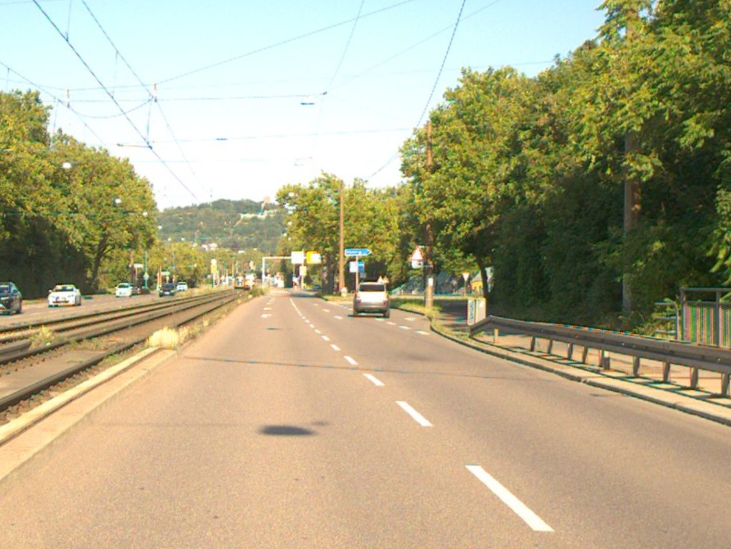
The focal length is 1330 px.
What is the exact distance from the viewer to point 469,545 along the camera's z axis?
780 cm

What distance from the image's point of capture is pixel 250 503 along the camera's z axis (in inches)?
358

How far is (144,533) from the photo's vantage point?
7.89 m

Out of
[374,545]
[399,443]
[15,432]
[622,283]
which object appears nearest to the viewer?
[374,545]

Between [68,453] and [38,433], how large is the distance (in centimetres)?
35

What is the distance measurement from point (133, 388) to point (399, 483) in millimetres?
7782

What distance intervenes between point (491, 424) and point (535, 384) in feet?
23.4

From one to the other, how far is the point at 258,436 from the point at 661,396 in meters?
7.31

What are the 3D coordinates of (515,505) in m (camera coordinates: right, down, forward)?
(1.02, 1.50, 9.14)

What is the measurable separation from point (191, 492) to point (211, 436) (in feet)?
11.3

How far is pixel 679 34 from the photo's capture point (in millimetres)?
31151

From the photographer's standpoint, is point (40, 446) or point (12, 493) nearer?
point (12, 493)

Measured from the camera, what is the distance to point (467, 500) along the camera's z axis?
9.27 metres

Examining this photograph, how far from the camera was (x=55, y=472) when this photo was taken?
33.3 feet

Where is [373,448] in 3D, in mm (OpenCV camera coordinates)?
(75, 1506, 12134)

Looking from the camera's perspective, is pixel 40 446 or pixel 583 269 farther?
pixel 583 269

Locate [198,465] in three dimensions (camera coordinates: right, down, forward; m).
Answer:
(-1.35, 1.47, 10.72)

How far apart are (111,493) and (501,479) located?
3090 millimetres

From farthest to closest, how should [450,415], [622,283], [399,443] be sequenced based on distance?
[622,283]
[450,415]
[399,443]

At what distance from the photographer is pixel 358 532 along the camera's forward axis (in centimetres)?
805

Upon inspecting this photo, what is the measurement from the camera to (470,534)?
8.13 meters

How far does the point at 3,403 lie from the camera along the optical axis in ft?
53.4

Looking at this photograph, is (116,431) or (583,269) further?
(583,269)
